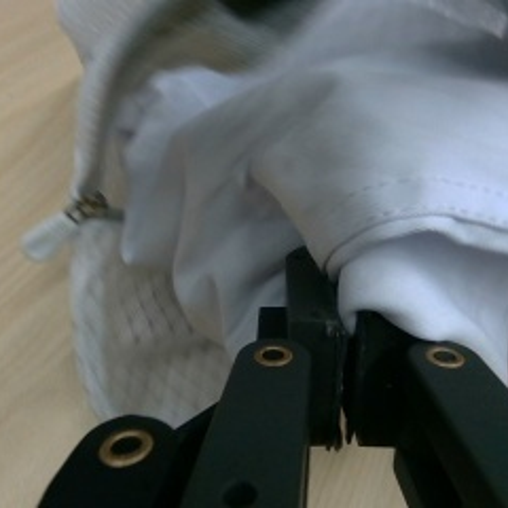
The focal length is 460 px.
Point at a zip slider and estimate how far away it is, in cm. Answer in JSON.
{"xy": [45, 238], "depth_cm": 18.7}
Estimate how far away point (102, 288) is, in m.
0.18
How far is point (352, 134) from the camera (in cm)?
9.3
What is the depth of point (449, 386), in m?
0.06
